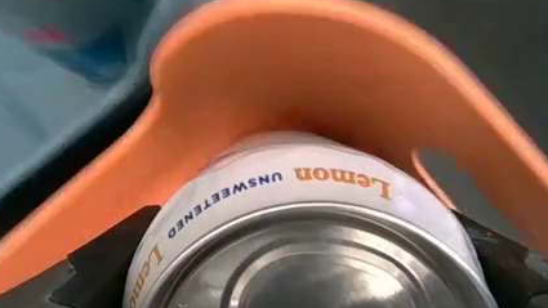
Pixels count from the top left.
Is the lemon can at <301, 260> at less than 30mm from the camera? no
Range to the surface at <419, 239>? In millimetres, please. Around 66mm.
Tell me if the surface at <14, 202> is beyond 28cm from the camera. no
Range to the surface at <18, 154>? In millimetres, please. Depth: 193mm.
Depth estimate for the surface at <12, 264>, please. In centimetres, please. About 12.5cm from the camera.
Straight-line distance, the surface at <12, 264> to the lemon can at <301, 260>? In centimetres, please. About 10.7cm.
